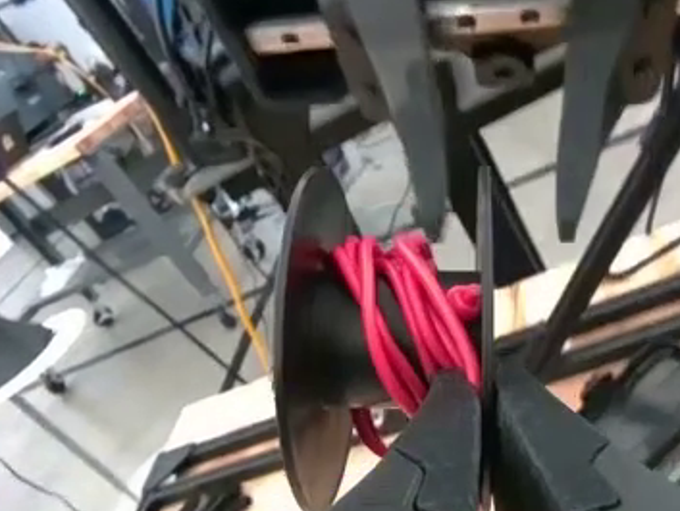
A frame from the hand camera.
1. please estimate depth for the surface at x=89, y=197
Approximately 358.3 cm.
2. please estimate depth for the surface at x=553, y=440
Approximately 7.1 cm.
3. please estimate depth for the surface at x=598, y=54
Approximately 16.2 cm.
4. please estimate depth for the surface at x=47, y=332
Approximately 201.7 cm.
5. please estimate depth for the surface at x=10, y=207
Approximately 365.3 cm.
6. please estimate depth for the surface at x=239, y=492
Approximately 72.3 cm.
